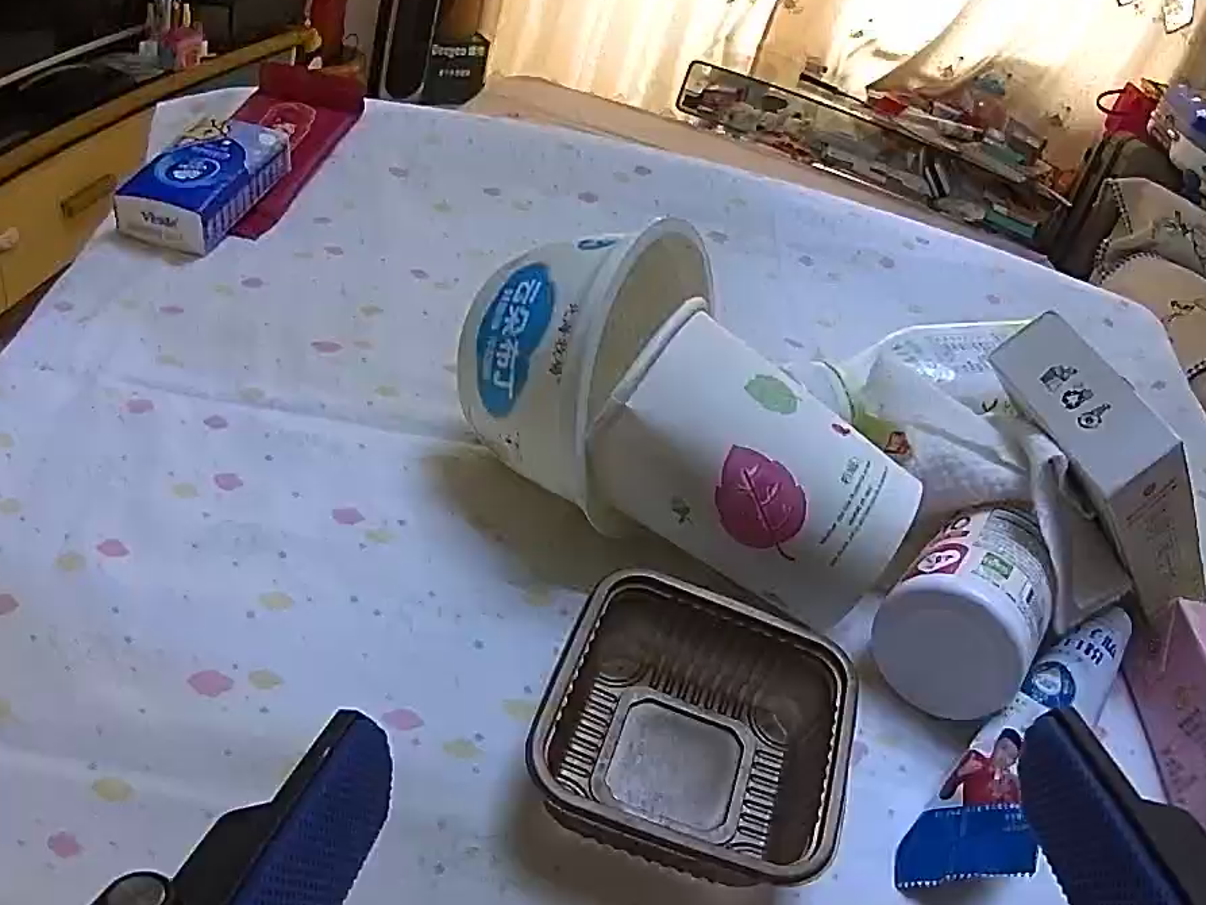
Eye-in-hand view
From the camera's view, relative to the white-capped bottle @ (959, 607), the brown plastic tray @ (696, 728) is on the left.
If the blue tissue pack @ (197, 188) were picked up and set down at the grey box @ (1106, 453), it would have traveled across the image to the right.
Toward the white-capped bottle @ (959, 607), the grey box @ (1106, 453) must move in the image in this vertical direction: down.
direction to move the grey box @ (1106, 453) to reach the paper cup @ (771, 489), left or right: left
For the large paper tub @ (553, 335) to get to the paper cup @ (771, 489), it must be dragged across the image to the right.
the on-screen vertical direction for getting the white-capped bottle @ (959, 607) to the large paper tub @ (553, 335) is up
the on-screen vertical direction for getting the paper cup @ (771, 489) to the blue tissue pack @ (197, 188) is up
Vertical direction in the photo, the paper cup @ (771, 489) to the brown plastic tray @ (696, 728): down.
